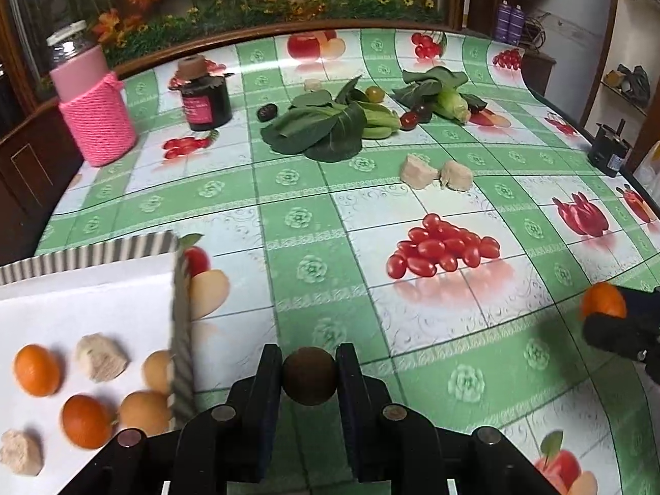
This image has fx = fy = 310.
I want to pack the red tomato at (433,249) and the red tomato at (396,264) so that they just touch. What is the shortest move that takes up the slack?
14 mm

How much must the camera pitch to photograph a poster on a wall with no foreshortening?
49°

